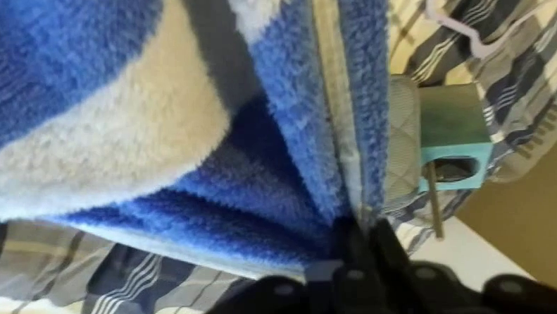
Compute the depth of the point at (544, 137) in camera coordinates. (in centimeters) 104.0 cm
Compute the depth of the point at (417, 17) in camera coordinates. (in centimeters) 56.3 cm
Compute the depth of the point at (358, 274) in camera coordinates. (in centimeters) 12.5 cm
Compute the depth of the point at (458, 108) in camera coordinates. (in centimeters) 64.9 cm
